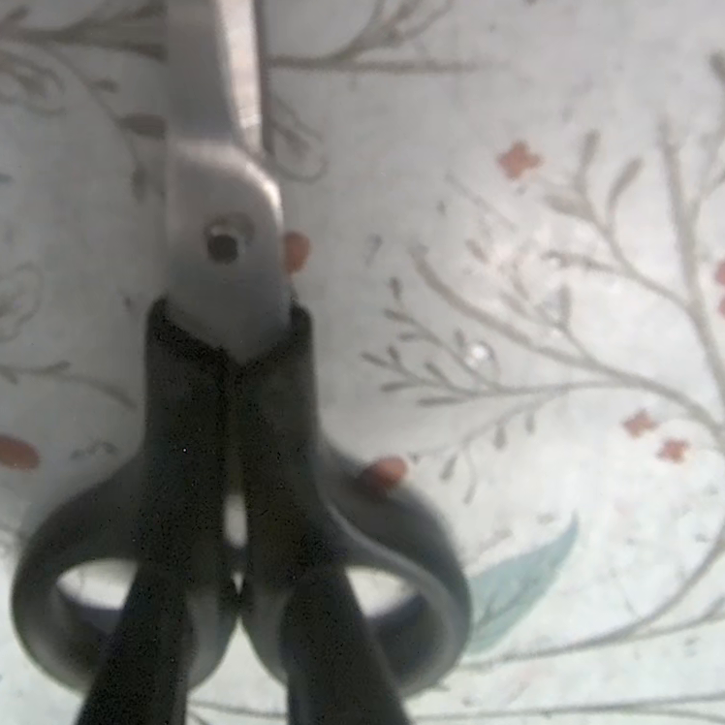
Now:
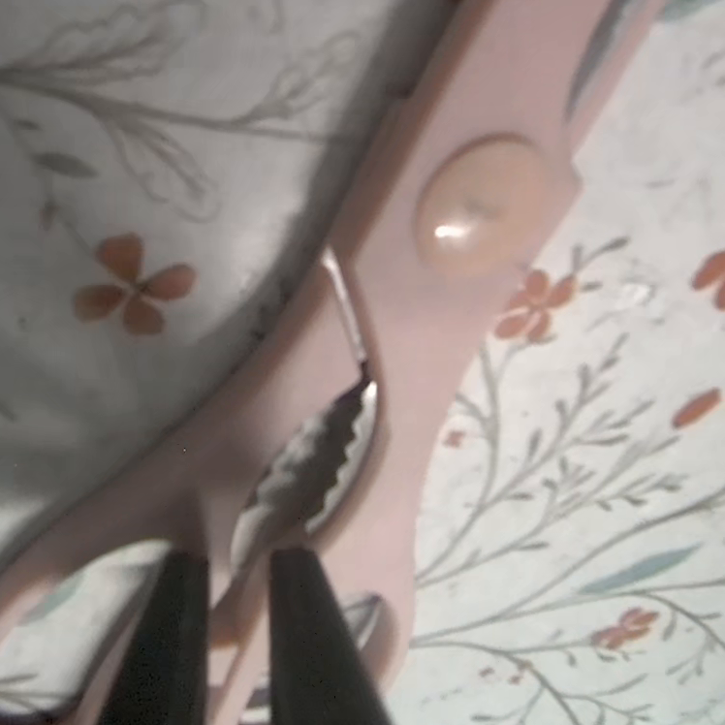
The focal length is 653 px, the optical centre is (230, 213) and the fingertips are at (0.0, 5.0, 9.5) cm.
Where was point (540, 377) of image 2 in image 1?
out of view
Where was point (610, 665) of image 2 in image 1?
out of view
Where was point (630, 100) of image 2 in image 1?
out of view
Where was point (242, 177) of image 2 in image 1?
[349, 125]
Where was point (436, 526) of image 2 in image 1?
[658, 563]
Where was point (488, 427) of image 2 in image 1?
[722, 438]
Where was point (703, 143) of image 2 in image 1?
out of view
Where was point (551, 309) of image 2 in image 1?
out of view
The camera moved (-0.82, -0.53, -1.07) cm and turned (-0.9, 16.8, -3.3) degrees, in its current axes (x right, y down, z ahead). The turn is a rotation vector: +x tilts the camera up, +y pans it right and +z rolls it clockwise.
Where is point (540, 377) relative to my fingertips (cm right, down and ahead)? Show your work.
In image 1: out of view, so can't triangulate
Depth ≈ 10.2 cm
Right of the camera ≈ 4.8 cm
Down from the camera ≈ 2.4 cm
From the fingertips = (right, down, depth) − fingertips = (4.8, 2.4, 10.2) − (0.0, 5.0, 9.5) = (4.8, -2.6, 0.7) cm
If I closed now, would that point be between the fingertips? no
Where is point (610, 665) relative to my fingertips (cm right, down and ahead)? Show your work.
In image 1: out of view, so can't triangulate
Depth ≈ 15.4 cm
Right of the camera ≈ 9.0 cm
Down from the camera ≈ 10.0 cm
From the fingertips = (right, down, depth) − fingertips = (9.0, 10.0, 15.4) − (0.0, 5.0, 9.5) = (9.0, 5.0, 5.9) cm
If I closed now, would that point be between the fingertips? no
